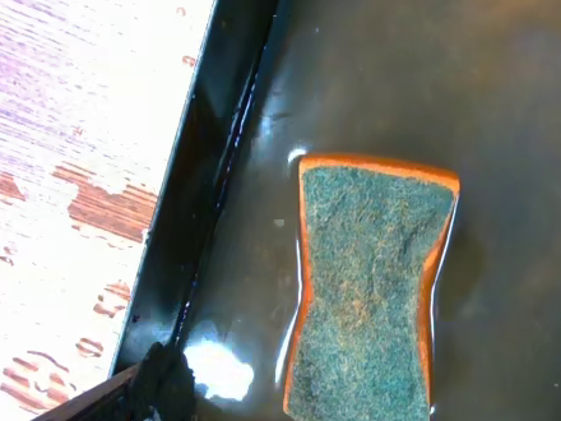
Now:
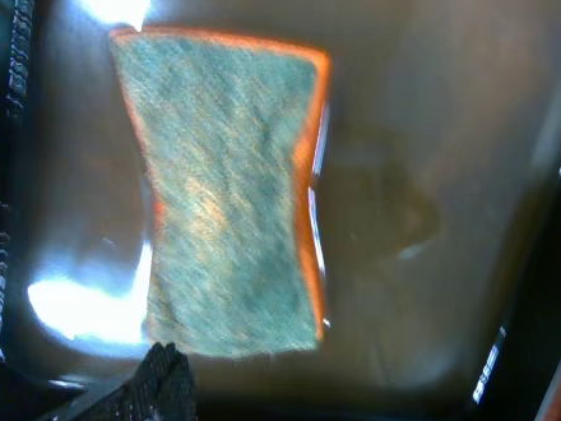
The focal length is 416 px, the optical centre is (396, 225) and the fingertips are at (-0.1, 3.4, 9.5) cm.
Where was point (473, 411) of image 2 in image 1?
out of view
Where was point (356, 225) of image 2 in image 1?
[467, 321]
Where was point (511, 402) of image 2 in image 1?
out of view
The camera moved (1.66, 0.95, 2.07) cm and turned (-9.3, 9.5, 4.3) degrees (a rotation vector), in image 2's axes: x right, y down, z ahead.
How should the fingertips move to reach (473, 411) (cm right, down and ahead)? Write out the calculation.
Match in image 1: out of view, so can't triangulate
Estimated depth ≈ 17.8 cm
Right of the camera = (x − centre x) × depth / focal length = (473 − 396) × 17.8 / 416 = 3.3 cm
Down from the camera = (y − centre y) × depth / focal length = (411 − 225) × 17.8 / 416 = 8.0 cm
Offset = (right, down, depth) − fingertips = (3.3, 8.0, 17.8) − (-0.1, 3.4, 9.5) = (3.4, 4.6, 8.3) cm
Between the fingers? no
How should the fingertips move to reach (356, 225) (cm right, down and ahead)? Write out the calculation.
Match in image 1: (467, 321)
Lens distortion: small
Without the rotation = (467, 321) rotated by (9.3, -9.5, -4.3) degrees = (401, 248)
Shift in x = 401 − 356 = 45 px
Pixels from centre = 401 − 396 = 5 px
Depth = (focal length × move right − pixels from centre × move ahead) / shift = (416 × 1.66 − 5 × 2.07) / 45 = (690.56 − 10.35) / 45 = 680.21 / 45 = 15.1 cm
Right of the camera = (x − centre x) × depth / focal length = (356 − 396) × 15.1 / 416 = -1.5 cm
Down from the camera = (y − centre y) × depth / focal length = (225 − 225) × 15.1 / 416 = 0.0 cm
Offset = (right, down, depth) − fingertips = (-1.5, 0.0, 15.1) − (-0.1, 3.4, 9.5) = (-1.4, -3.4, 5.6) cm
Between the fingers? no
